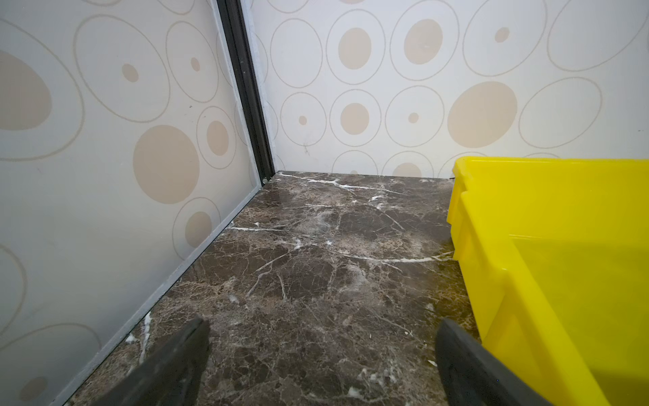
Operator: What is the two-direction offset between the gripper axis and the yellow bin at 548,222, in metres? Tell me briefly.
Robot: It's 0.269m right and 0.050m down.
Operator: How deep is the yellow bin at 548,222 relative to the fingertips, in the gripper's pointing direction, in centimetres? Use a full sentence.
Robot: The axial distance from the jaws to the yellow bin at 548,222 is 16.4cm.
